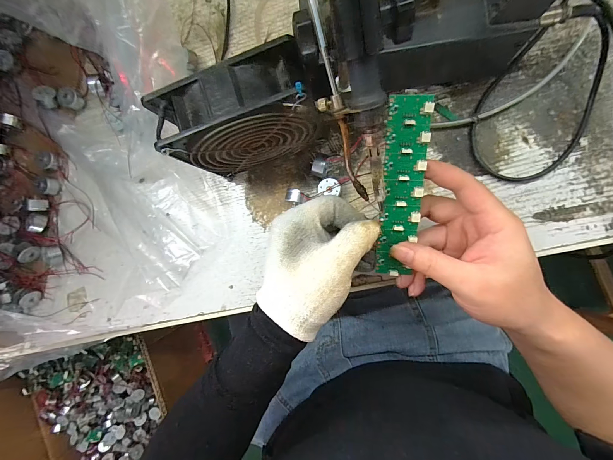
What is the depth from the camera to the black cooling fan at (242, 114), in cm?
24.6
